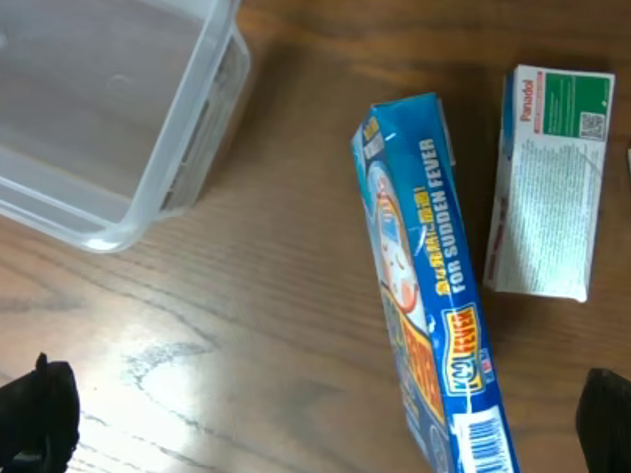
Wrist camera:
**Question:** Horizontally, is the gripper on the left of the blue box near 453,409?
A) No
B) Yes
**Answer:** B) Yes

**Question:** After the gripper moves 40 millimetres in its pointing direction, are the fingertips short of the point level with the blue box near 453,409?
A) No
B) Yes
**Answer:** B) Yes

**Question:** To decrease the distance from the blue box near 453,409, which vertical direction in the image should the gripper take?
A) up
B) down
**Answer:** B) down

